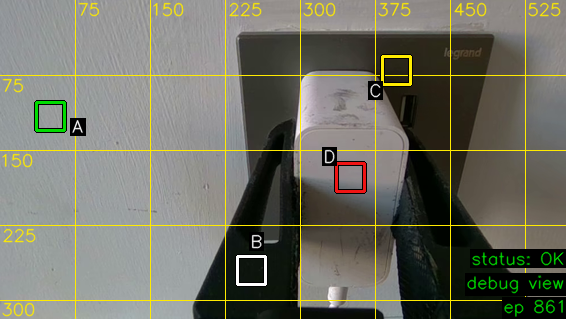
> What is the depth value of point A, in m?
Somewhere near 0.160m.
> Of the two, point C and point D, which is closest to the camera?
The nearer one is point D.
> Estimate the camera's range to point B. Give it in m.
I'd estimate 0.073m.
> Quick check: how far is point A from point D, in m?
Close to 0.132m.
